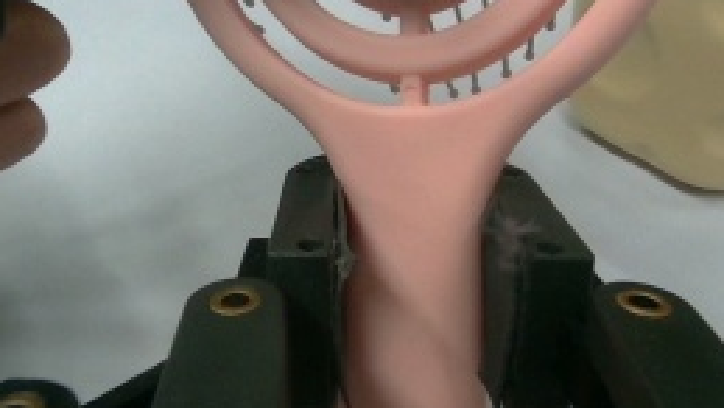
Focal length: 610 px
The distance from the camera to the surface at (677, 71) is 200 mm.
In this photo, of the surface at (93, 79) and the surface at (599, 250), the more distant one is the surface at (93, 79).
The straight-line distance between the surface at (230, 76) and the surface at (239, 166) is 74 mm.
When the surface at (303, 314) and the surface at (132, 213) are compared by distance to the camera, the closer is the surface at (303, 314).
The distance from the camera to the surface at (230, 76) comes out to 331 mm.
